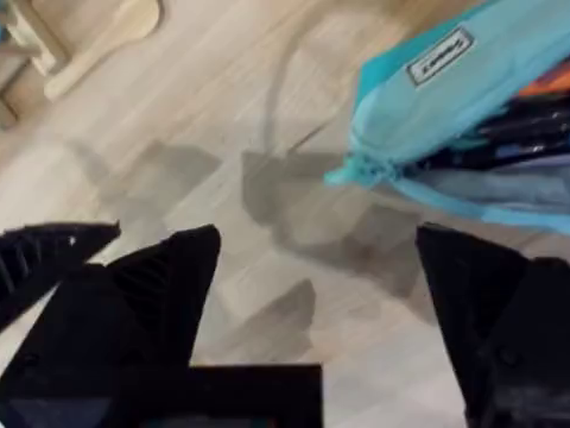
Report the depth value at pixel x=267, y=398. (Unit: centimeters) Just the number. 9.4
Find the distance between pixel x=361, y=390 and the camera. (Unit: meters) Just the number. 0.315
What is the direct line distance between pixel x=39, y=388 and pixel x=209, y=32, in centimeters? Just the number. 23.4
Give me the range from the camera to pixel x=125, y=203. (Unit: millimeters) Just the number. 334
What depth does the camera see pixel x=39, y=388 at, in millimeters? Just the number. 105
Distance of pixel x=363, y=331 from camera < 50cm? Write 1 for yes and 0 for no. 1
